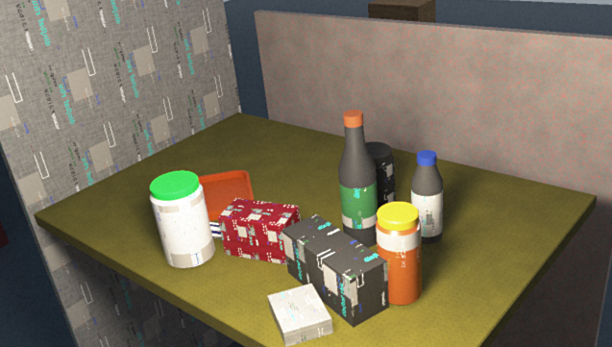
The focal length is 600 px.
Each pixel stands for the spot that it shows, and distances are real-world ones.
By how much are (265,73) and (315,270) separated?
36.42 inches

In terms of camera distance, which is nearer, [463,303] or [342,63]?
[463,303]

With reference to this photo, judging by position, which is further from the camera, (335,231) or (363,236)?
(363,236)

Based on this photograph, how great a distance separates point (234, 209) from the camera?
1.00 metres

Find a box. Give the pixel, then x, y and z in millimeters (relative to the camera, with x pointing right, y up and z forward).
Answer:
(257, 229), at (-80, -91, 966)

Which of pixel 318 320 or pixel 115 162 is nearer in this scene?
pixel 318 320

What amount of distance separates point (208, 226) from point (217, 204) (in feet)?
0.61

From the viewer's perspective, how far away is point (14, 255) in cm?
240.2

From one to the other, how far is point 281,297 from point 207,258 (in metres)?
0.20

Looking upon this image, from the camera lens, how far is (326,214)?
1.11 metres

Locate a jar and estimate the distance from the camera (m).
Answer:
(401, 250), 0.813 m

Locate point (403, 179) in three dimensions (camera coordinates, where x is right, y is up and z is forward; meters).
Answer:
(0.195, -0.012, 1.196)

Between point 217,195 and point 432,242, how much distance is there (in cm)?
45.1

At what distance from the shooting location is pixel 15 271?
2.29 meters

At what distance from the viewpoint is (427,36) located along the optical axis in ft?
4.29

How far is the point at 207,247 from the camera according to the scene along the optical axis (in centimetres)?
99.5

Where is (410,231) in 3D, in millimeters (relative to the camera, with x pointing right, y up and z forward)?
(140, -78, 806)

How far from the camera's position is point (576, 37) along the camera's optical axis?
43.86 inches

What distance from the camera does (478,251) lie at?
3.156ft
